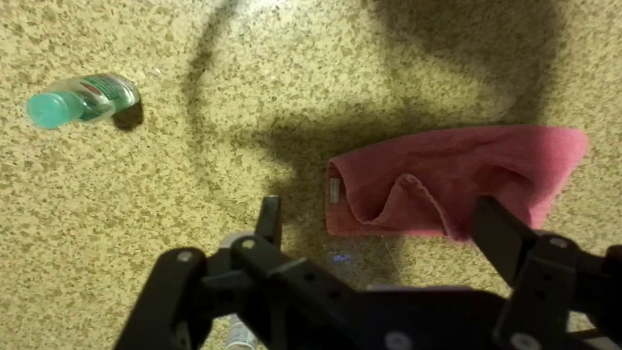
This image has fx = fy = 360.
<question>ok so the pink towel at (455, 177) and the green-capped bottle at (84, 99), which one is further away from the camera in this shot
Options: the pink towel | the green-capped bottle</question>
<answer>the pink towel</answer>
